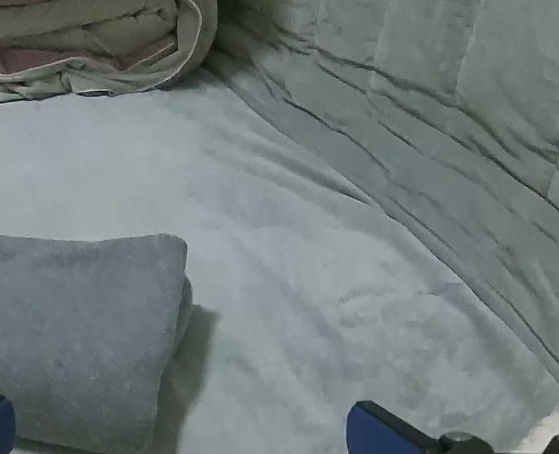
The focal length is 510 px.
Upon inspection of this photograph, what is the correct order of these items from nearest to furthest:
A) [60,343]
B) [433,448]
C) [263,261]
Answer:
[433,448] < [60,343] < [263,261]

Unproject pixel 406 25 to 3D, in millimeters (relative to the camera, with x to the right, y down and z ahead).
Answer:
(147, -222, 524)

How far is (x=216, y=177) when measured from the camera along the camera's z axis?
499mm

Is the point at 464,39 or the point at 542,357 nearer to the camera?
the point at 542,357

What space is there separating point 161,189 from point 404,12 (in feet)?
1.089

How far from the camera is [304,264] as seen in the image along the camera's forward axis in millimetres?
386

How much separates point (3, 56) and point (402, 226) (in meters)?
0.634

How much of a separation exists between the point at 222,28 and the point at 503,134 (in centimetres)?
56.7

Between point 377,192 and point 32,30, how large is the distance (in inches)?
22.16

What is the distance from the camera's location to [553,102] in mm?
381

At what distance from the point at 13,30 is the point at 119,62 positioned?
0.176 m

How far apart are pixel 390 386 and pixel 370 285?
3.65 inches

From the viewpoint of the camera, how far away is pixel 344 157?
1.775 ft

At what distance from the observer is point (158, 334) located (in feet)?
0.812

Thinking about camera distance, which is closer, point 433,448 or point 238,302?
point 433,448

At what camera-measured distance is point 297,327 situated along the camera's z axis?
326 millimetres

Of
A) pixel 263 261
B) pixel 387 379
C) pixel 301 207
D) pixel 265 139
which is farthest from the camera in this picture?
pixel 265 139

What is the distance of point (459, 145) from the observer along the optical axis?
0.463m

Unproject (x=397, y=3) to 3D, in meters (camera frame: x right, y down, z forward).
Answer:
(0.142, -0.253, 0.536)

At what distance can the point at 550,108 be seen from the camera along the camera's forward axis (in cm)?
38.4

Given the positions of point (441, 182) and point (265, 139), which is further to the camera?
point (265, 139)

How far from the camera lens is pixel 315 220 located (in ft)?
1.448

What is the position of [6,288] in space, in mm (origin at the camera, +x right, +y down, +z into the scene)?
(-156, 34, 262)
